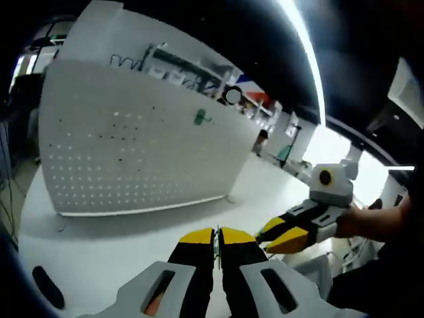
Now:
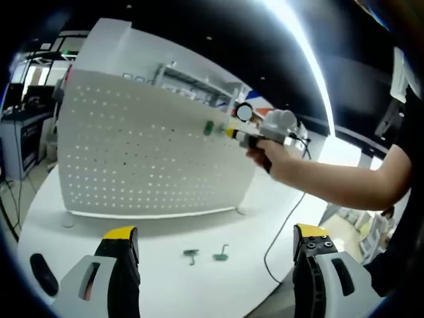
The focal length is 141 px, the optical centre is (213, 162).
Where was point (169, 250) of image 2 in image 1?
[161, 245]
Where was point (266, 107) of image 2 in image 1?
[257, 91]
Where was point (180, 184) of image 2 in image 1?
[169, 176]
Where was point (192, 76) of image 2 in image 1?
[183, 58]
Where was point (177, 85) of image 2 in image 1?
[166, 66]
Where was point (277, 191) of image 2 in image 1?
[266, 178]
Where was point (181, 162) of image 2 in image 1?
[171, 154]
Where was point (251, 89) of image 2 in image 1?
[242, 73]
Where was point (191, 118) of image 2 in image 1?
[182, 107]
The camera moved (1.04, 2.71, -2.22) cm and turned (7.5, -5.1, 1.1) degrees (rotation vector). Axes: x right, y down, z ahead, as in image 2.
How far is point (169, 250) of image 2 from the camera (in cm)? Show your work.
Match in image 1: (161, 245)
Lens distortion: too large to triangulate
Depth ≈ 30.3 cm
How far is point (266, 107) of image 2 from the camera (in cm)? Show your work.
Match in image 1: (257, 91)
Lens distortion: too large to triangulate
Depth ≈ 411.4 cm
